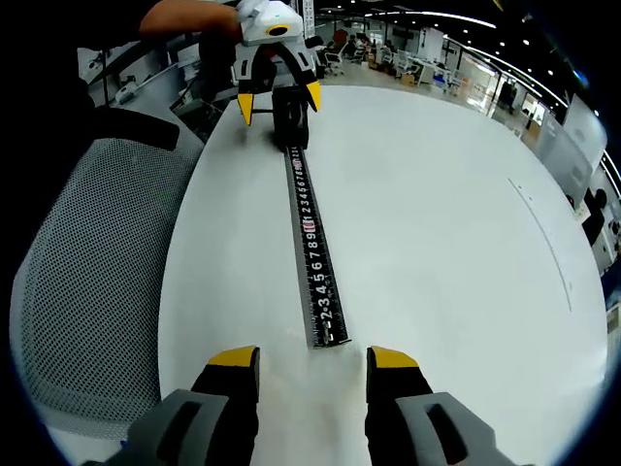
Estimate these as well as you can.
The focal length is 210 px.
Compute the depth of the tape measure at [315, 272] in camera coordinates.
16.4 cm.
